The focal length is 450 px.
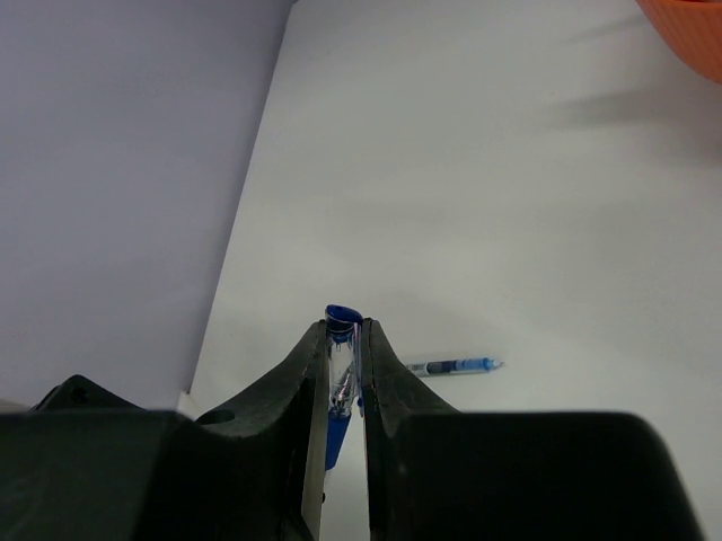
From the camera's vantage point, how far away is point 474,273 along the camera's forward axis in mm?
336

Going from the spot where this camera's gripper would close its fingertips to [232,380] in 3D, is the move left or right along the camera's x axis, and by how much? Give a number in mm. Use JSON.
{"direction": "left", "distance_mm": 176}

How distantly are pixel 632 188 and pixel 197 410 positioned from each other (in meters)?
0.657

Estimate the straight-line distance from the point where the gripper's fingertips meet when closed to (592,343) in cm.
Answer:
17.7

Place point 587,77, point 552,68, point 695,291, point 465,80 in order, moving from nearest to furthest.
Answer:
point 695,291, point 587,77, point 552,68, point 465,80

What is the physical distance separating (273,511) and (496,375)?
0.263 metres

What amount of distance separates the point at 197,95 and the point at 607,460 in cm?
79.7

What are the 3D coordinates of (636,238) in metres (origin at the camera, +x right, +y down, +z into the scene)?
(0.155, -0.020, 0.251)

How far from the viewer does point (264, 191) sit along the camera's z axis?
680 millimetres

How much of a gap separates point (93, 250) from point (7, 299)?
0.123m

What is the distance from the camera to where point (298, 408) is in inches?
3.18

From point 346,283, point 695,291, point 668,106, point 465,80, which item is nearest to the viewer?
point 695,291

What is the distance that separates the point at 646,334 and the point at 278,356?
39.9 cm

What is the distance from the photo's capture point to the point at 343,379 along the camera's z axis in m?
0.151

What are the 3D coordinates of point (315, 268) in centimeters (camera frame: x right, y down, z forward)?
(-5.5, -0.6, 51.4)

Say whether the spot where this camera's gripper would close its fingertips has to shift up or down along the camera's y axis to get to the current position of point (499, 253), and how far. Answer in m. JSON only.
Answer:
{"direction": "up", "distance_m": 0.034}

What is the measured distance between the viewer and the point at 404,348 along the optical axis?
375mm

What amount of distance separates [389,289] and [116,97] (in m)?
0.530

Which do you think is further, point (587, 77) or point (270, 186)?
point (270, 186)

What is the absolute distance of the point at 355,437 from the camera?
15.55 inches

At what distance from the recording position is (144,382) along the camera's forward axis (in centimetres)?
72.8

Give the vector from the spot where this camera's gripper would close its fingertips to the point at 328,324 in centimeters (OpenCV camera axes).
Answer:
(-0.6, -0.3, -0.8)

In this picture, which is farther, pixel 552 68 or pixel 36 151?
pixel 36 151

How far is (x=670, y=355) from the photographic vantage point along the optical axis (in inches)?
8.89

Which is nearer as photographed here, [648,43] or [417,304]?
[648,43]

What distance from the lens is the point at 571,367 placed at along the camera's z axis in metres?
0.264

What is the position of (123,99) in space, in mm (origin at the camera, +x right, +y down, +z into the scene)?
(-355, -258, 653)
